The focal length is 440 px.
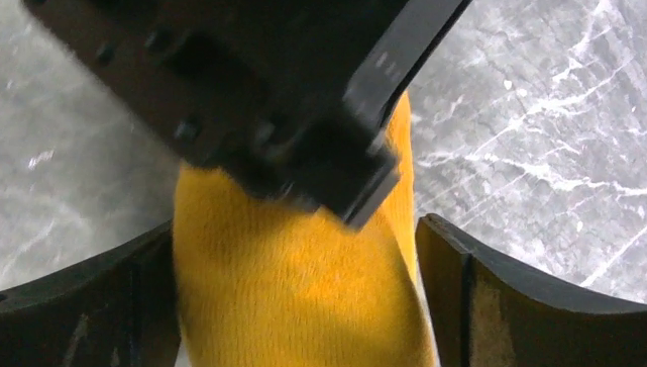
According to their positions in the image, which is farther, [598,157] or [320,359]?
[598,157]

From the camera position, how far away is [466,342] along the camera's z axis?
0.10m

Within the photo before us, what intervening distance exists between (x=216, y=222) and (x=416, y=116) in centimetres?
11.2

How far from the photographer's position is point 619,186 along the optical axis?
0.25 m

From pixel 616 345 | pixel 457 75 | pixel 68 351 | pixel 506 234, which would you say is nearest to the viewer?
pixel 616 345

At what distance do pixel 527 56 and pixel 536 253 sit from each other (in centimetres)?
10.0

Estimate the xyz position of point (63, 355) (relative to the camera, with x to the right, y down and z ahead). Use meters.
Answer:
(-0.043, 0.029, 0.073)

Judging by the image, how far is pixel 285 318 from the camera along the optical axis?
10.7 centimetres

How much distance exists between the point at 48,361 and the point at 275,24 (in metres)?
0.06

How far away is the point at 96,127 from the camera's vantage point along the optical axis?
0.14m

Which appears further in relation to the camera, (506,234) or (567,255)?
(567,255)

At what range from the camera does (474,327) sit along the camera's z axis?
0.303 ft

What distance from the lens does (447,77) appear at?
191 millimetres

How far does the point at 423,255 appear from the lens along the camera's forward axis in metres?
0.14

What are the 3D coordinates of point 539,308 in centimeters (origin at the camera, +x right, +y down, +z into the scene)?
(3.3, 1.9, 6.6)

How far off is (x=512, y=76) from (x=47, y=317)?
0.20 m

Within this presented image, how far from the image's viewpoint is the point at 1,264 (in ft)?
0.44

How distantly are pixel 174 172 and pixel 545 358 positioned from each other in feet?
0.41

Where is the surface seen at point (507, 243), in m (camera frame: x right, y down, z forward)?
(0.091, 0.029, 0.217)

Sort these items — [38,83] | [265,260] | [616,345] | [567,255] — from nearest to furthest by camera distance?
[616,345], [265,260], [38,83], [567,255]

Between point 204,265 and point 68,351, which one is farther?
point 204,265

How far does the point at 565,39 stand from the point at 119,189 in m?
0.22

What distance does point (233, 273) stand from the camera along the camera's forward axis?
104 millimetres
